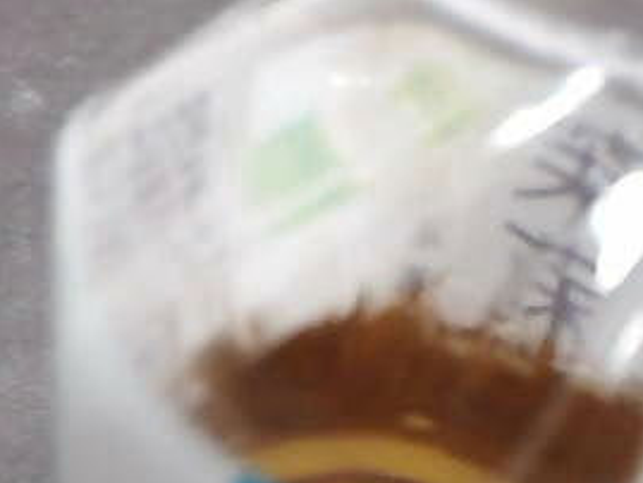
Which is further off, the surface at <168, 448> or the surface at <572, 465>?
surface at <572, 465>
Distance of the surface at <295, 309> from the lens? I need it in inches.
12.2
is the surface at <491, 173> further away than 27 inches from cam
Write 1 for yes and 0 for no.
0
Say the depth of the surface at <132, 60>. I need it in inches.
14.7
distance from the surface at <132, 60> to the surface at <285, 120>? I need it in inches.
2.3
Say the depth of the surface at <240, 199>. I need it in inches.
13.0
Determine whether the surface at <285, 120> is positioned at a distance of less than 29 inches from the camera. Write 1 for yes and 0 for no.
1
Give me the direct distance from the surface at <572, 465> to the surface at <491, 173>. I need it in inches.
6.1
